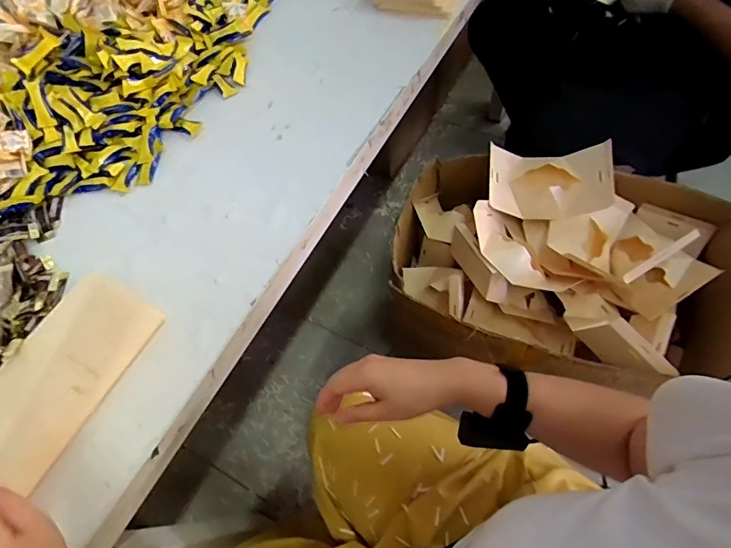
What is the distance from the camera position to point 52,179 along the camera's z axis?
0.63m

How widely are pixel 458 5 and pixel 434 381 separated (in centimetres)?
64.4

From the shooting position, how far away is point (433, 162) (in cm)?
85.7

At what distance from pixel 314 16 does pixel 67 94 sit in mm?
421

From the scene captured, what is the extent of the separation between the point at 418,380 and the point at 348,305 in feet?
2.82

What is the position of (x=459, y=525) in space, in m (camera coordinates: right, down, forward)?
(0.116, 0.310, 0.542)

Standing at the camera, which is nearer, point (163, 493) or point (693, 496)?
point (693, 496)

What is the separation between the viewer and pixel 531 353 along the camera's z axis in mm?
692

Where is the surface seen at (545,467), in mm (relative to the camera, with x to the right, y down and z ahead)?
(247, 264, 601)

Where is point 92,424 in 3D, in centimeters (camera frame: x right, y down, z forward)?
(-28.1, 15.5, 45.3)

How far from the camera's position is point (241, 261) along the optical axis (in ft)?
1.79

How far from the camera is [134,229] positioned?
596 millimetres

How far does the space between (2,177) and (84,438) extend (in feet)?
1.32

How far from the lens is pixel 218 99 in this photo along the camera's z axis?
694mm

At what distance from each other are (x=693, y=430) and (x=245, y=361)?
3.662ft

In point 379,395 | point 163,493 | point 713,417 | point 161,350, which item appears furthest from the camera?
point 163,493

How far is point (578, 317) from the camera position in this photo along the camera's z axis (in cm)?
78.7

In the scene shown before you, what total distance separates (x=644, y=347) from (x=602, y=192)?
272 millimetres

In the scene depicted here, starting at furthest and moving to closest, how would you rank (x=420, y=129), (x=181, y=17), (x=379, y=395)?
(x=420, y=129)
(x=181, y=17)
(x=379, y=395)

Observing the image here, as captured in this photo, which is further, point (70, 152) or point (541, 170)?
point (541, 170)

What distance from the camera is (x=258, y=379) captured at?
3.984ft

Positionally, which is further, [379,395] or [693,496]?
[379,395]

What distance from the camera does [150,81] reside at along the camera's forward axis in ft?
2.17
